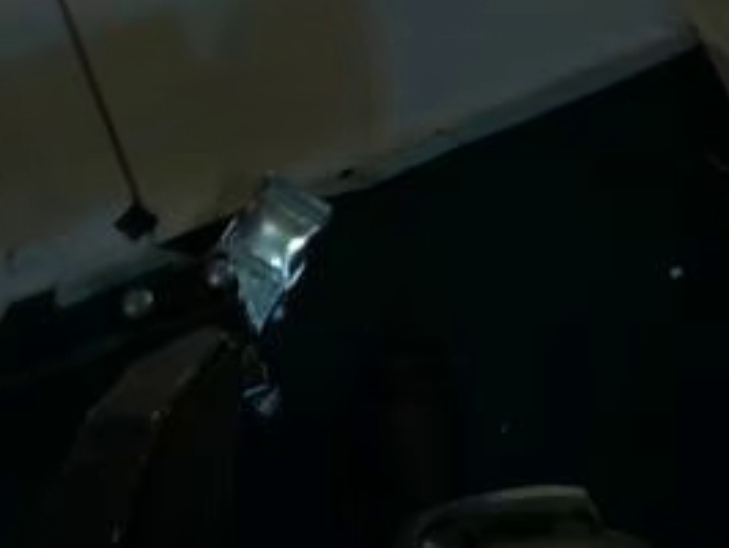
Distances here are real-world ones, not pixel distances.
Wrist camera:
### how far is it point (130, 335) to point (338, 228)
Tell me briefly.
roughly 12.2 cm

### Let me know the depth of point (130, 335). Answer in a sentence.
It's 56.2 cm away.

### What's the as-the-crow-flies distance from point (398, 72) to point (297, 97)? Tell me briefly.
~6.0 cm

### Looking at this photo, what's the depth of point (58, 154)? Tell me briefly.
Somewhere near 63.2 cm.

### How far is point (297, 97) from where the picture was taken? Tell me briefly.
Close to 63.5 cm.

### What is the direct line distance between point (58, 154) and point (124, 20)? Tell me briefly.
Estimated: 8.5 cm.

